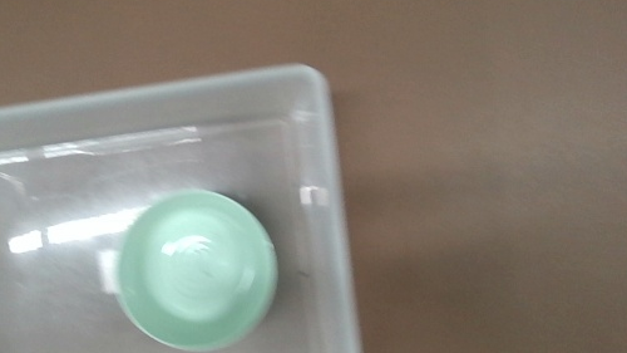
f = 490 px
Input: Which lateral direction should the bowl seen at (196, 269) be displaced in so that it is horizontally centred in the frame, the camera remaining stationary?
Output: Right
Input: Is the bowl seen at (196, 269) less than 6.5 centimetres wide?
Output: No
